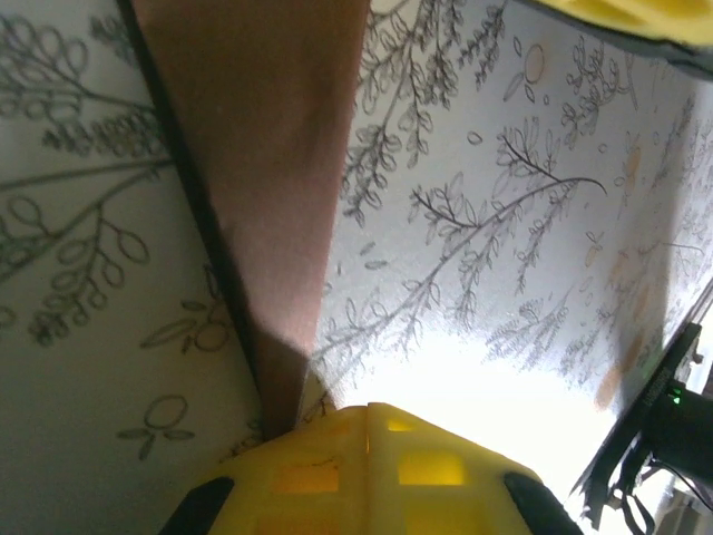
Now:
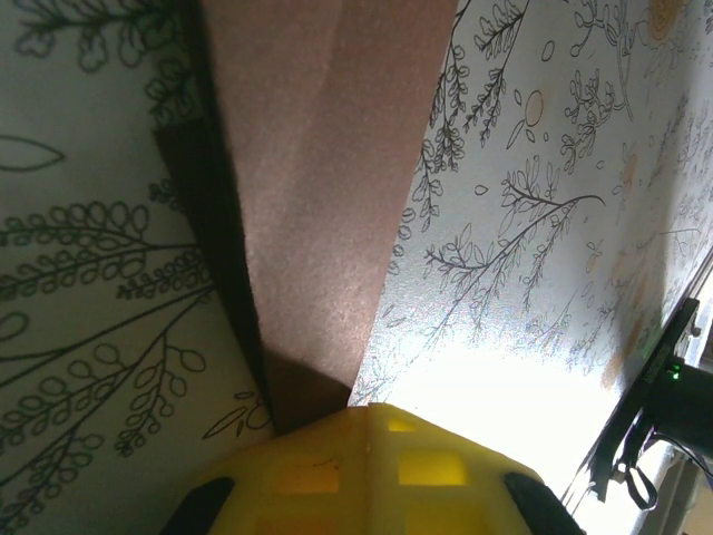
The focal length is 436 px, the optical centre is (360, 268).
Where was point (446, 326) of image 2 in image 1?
[431, 284]
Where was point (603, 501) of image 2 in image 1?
[597, 528]
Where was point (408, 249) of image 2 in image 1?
[391, 182]
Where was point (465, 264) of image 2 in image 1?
[454, 218]
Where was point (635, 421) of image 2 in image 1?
[633, 445]
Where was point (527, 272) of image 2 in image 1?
[522, 247]
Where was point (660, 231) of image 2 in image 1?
[662, 240]
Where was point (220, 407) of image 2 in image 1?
[163, 312]
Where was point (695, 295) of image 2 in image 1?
[698, 321]
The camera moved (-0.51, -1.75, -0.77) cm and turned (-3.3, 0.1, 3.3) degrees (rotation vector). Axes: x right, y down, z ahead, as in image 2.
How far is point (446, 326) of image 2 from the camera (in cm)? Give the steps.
Same point in image 1: (431, 284)
Lens distortion: small
With the camera's turn undone = (431, 284) rotated by (3.3, -0.1, -3.3) degrees = (430, 255)
Disparity in y = 255 - 326 = -71 px
Pixels from centre = 255 - 268 = -13 px
Depth = (focal length · move down - pixels from centre · move ahead) / disparity = (436 · (-1.75) - (-13) · (-0.77)) / (-71) = (-763 - 10.01) / (-71) = -773.01 / (-71) = 10.9 cm
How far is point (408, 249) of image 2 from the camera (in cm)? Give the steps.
Same point in image 1: (391, 182)
Lens distortion: small
With the camera's turn undone = (391, 182) rotated by (3.3, -0.1, -3.3) degrees = (385, 154)
Disparity in y = 154 - 249 = -95 px
Pixels from centre = 154 - 268 = -114 px
Depth = (focal length · move down - pixels from centre · move ahead) / disparity = (436 · (-1.75) - (-114) · (-0.77)) / (-95) = (-763 - 87.78) / (-95) = -850.78 / (-95) = 9.0 cm
